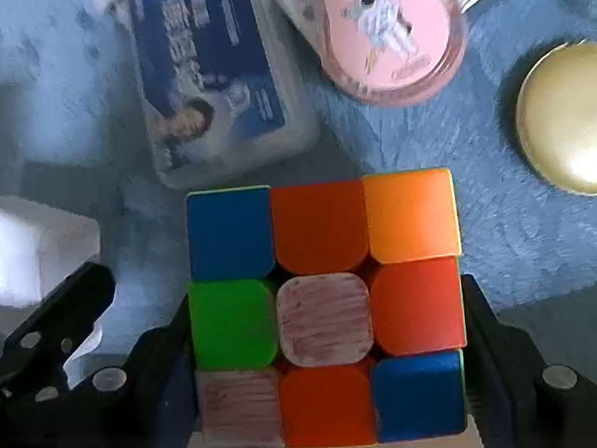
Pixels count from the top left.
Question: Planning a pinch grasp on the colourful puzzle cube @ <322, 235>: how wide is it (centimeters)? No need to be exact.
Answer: Approximately 2 centimeters.

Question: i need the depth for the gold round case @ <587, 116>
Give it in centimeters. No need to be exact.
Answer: It's 15 centimeters away.

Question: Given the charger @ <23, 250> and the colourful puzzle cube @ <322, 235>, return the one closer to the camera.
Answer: The closer one is the colourful puzzle cube.

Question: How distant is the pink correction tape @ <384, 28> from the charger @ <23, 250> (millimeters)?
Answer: Just about 152 millimeters.

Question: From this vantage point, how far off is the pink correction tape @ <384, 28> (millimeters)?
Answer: Approximately 144 millimeters.

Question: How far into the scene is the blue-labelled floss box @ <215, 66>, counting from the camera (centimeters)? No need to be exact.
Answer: I'd estimate 16 centimeters.

